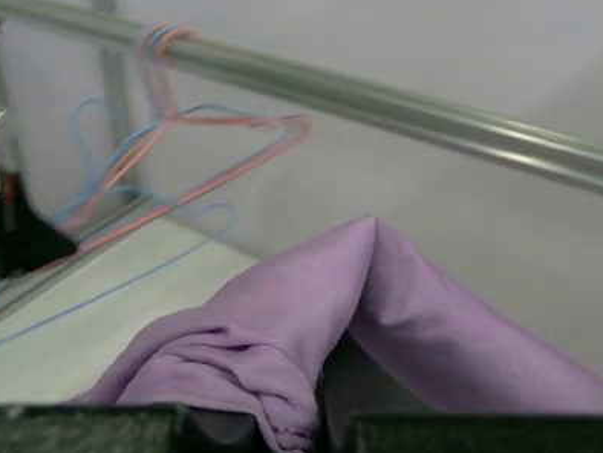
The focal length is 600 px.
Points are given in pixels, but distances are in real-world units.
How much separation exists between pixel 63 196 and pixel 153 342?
1.13 meters

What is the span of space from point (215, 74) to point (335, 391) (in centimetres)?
56.0

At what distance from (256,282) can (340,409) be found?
0.03 meters

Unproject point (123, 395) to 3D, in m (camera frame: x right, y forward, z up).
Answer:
(-0.025, 0.084, -0.024)

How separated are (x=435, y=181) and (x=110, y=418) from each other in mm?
858

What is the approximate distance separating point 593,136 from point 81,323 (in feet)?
2.58

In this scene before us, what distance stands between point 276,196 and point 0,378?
0.51 metres

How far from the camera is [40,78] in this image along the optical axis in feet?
3.33

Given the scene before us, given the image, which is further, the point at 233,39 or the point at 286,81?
the point at 233,39

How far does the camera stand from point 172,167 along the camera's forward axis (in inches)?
47.01

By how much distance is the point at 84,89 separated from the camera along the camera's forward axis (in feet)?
3.61

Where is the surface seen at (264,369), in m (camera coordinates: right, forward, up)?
(-0.006, 0.090, -0.021)

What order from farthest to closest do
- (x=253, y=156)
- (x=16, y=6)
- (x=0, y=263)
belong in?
(x=253, y=156), (x=16, y=6), (x=0, y=263)

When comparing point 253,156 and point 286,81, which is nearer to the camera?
point 286,81

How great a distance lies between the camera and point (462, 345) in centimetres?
13.0

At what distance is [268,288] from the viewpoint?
10.2 cm

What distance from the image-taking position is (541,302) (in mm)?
865

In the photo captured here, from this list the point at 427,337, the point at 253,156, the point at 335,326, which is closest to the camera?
the point at 335,326

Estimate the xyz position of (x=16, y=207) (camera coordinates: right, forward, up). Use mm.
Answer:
(-256, 539, 17)

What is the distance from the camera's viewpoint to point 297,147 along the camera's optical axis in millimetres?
981

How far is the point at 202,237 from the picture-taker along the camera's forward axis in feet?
3.82

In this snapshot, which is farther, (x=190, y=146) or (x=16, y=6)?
(x=190, y=146)

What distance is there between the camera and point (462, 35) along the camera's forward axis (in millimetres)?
738
